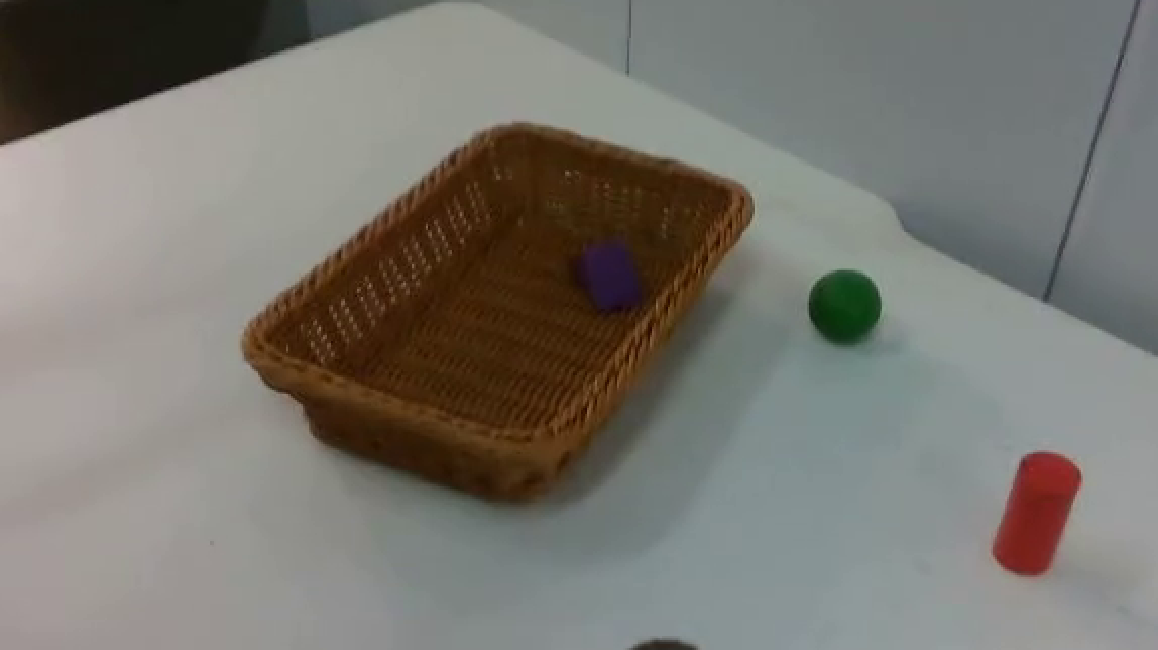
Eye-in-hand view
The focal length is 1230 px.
Answer with the object that is smaller in real life, the woven basket at x=446, y=352 or the red cylinder.
The red cylinder
Where is the woven basket at x=446, y=352 relative to the red cylinder in the image, left or right?
Left
In the image, to move the red cylinder to the woven basket at x=446, y=352, is the direction down or up?
Up
